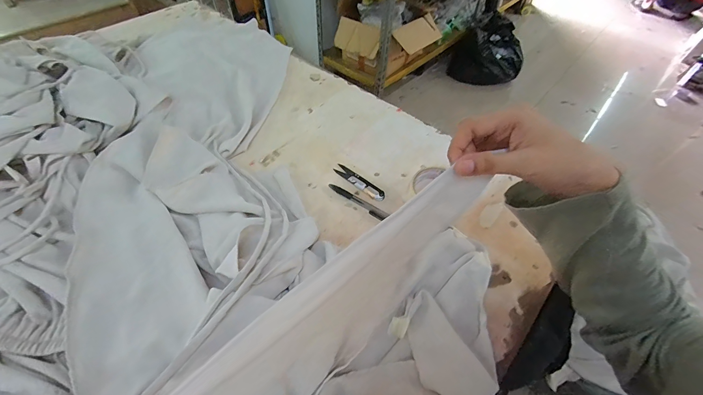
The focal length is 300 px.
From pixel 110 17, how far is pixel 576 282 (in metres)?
1.615

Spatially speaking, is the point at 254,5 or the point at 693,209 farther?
the point at 254,5

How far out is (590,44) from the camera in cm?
210.7

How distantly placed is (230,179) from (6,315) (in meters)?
0.295

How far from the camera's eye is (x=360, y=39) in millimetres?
1600

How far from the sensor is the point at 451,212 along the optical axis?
276 millimetres

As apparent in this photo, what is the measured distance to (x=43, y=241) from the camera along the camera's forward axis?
0.400m

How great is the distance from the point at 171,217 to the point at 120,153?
0.509ft

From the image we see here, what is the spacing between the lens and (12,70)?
499 mm

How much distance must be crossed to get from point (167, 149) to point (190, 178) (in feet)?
0.259

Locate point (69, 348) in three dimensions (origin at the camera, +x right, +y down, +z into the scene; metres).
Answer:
(-0.304, 0.163, 0.325)

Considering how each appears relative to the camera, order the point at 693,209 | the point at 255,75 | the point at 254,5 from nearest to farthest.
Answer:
the point at 255,75, the point at 693,209, the point at 254,5

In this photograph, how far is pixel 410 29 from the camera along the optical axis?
176.8 centimetres

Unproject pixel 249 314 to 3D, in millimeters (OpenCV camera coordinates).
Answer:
(-103, 119, 306)

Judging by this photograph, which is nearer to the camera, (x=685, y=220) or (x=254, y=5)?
(x=685, y=220)

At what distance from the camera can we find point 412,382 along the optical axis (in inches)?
12.53

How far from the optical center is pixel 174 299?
0.362 meters

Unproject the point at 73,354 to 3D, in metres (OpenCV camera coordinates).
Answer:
(-0.297, 0.168, 0.322)

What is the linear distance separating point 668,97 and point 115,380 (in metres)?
2.767

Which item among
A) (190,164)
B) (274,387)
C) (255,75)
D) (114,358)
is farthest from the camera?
(255,75)

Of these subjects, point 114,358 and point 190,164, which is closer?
point 114,358

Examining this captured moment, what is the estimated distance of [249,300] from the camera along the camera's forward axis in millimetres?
314

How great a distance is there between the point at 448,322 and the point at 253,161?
1.293 ft
